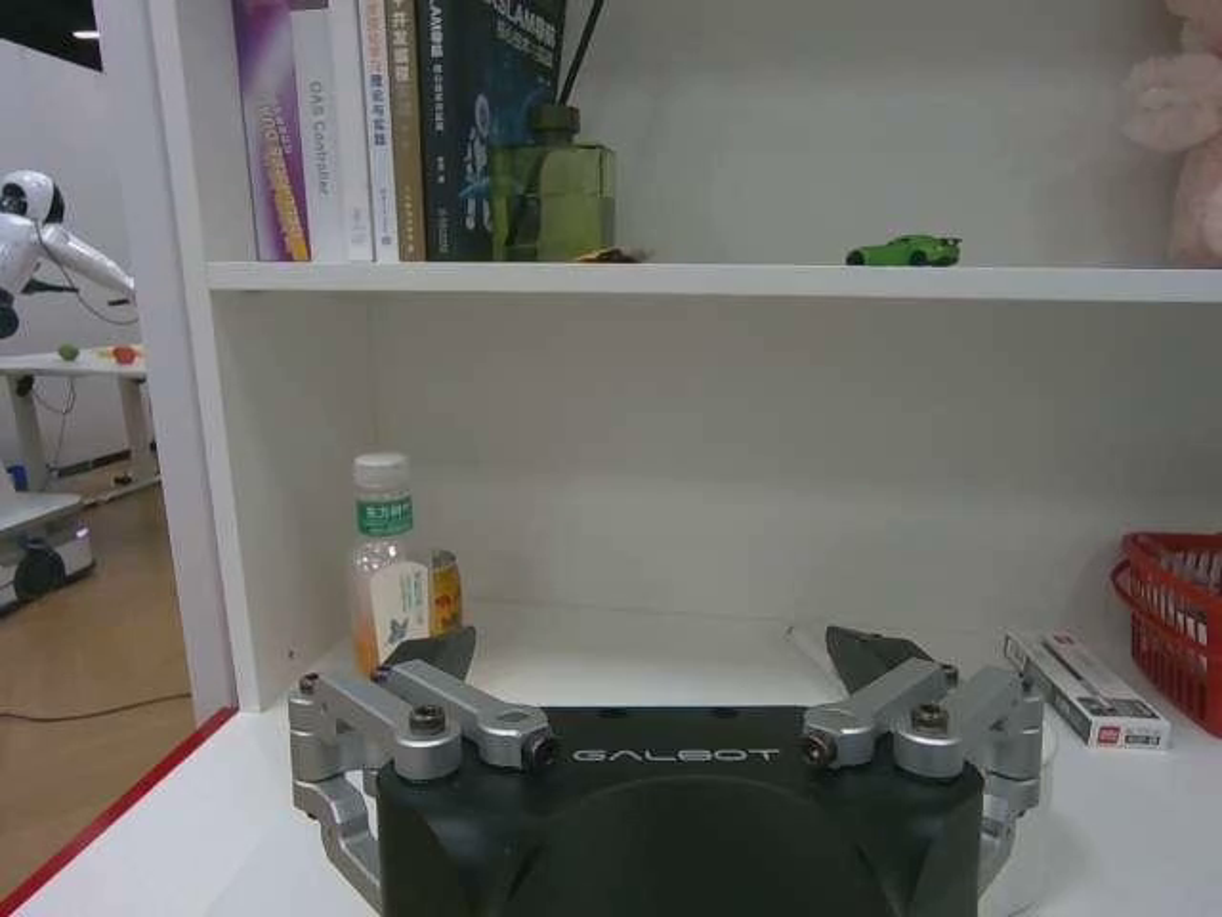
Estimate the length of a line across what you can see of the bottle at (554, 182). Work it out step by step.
True size: about 9.5 cm
Opposite edges: (491, 182), (613, 182)
Size in pixels = 613 - 491 = 122 px
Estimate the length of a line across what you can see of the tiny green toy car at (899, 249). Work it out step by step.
True size: about 7.4 cm
Opposite edges: (854, 249), (959, 251)
Size in pixels = sqrt((959 - 854)^2 + (251 - 249)^2) = 105 px
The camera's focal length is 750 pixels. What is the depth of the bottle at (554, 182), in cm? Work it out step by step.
Distance = focal length * true size / size in pixels = 750 * 9.5 / 122 = 58.4 cm
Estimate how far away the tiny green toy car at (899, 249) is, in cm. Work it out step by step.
Distance = focal length * true size / size in pixels = 750 * 7.4 / 105 = 52.9 cm
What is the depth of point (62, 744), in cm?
179.2
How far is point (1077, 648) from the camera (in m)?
0.660
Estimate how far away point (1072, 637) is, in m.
0.717
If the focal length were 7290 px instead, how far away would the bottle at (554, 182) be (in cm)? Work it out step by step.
Distance = focal length * true size / size in pixels = 7290 * 9.5 / 122 = 567.7 cm
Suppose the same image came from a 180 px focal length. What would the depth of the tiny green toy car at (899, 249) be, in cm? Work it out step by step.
Distance = focal length * true size / size in pixels = 180 * 7.4 / 105 = 12.7 cm
